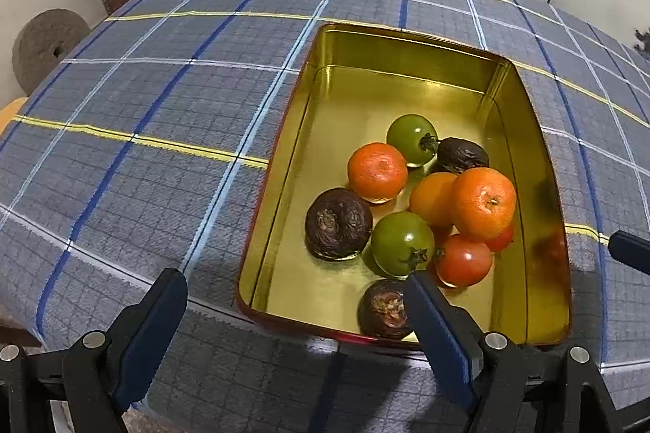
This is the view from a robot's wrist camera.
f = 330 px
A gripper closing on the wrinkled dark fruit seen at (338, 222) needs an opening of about 1.5 in.
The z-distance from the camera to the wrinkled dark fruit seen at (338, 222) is 6.9 in.
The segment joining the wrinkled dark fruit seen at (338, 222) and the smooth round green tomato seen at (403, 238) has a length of 1.4 in.
